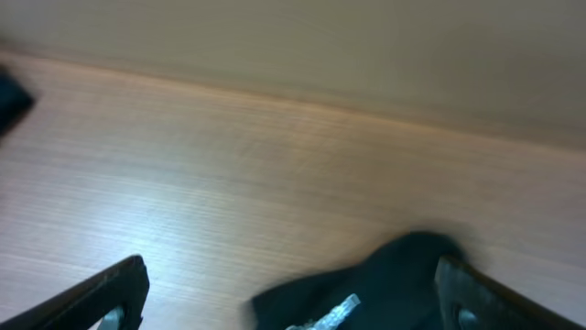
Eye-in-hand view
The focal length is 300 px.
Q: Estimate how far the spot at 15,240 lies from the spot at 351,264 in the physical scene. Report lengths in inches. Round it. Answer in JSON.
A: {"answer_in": 10}
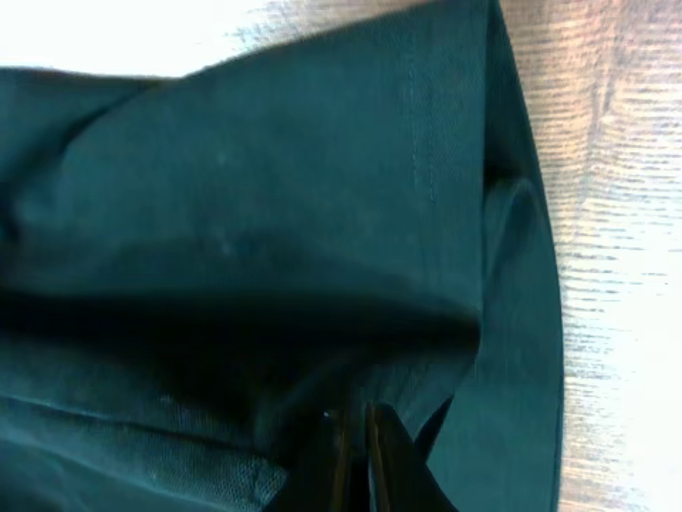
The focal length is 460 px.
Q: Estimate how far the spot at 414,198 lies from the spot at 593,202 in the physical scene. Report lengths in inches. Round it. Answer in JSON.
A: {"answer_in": 2}
